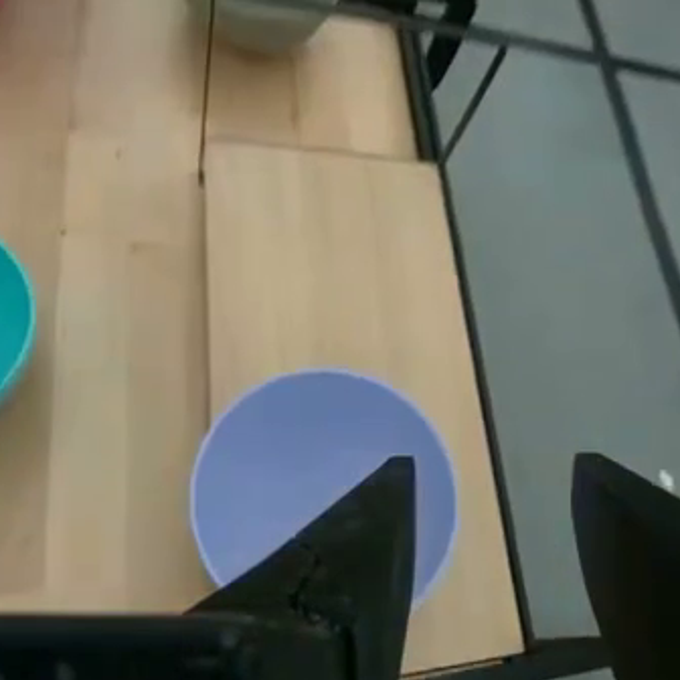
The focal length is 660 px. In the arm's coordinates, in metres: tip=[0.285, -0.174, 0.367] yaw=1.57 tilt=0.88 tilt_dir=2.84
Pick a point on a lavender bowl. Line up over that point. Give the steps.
Lavender bowl: pixel (308, 496)
Spot straight below the gripper: (247, 642)
Error right in the image ≈ 0.022 m
Error up in the image ≈ 0.084 m
Image right, in the arm's axes = (cos(yaw), sin(yaw)) = (cos(1.57), sin(1.57)) = (0.001, 1.000)
Image up, in the arm's axes = (-sin(yaw), cos(yaw)) = (-1.000, 0.001)
Move = error right × image right + error up × image up = 0.022 × (0.001, 1.000) + 0.084 × (-1.000, 0.001) = (-0.084, 0.022) m
Goal = tip + move = (0.285, -0.174) + (-0.084, 0.022) = (0.201, -0.152) m
Length of the move = √((-0.084)² + 0.022²) = 0.087 m
Lined up to begin with (within 0.02 m)? 0.087 ≥ 0.02, so no
